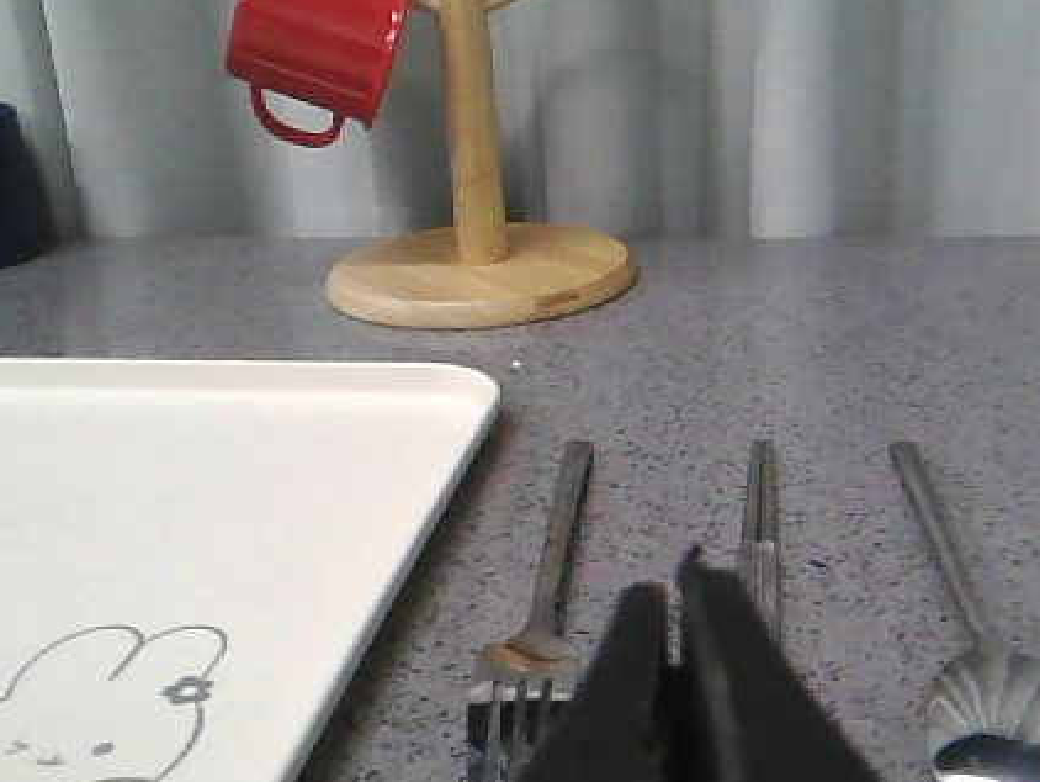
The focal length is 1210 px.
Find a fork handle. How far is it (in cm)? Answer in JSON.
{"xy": [550, 598], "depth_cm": 32.4}
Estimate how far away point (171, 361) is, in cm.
46.9
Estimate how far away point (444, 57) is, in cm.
56.1
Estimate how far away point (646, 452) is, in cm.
41.2
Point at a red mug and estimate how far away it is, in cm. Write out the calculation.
Pixel: (319, 13)
Endpoints: (232, 23), (390, 69)
Apparent size = √((390 − 232)² + (69 − 23)²) = 165 px
Real size ≈ 6.8 cm
Distance = focal length × real size ÷ apparent size = 1210 × 6.8 ÷ 165 = 49.9 cm
